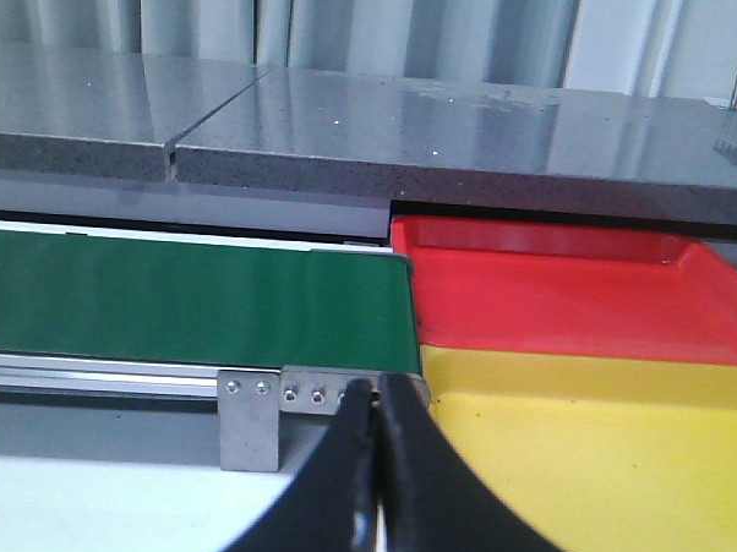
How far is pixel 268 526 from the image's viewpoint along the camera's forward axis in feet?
0.230

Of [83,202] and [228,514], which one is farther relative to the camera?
[83,202]

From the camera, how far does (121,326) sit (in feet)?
1.150

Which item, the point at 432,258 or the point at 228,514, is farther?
the point at 432,258

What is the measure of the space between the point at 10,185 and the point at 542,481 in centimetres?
57.9

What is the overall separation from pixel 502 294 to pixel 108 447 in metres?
0.351

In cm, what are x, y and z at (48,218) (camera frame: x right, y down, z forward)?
(-34.0, -6.1, 64.6)

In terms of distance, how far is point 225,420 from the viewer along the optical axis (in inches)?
13.22

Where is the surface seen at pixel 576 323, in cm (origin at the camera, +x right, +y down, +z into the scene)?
(17.8, 4.1, 51.9)

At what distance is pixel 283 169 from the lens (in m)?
0.605

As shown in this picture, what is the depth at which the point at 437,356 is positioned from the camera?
16.48 inches

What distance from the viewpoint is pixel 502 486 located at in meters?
0.349

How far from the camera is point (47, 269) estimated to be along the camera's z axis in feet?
1.324

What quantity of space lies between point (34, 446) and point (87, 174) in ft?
1.095

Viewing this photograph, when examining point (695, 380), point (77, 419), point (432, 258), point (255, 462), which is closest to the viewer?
point (255, 462)

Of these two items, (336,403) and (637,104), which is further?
(637,104)

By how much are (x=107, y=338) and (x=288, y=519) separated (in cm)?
29.9

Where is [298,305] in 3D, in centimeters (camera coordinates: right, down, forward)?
(-4.5, 1.9, 38.5)

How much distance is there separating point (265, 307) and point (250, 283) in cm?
3.5

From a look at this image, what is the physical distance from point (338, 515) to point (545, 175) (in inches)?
22.35

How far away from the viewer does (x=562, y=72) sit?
1241 mm

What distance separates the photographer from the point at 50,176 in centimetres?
61.5

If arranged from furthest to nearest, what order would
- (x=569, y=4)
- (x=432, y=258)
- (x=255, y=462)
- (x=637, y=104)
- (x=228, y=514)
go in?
(x=569, y=4) > (x=637, y=104) > (x=432, y=258) > (x=255, y=462) > (x=228, y=514)
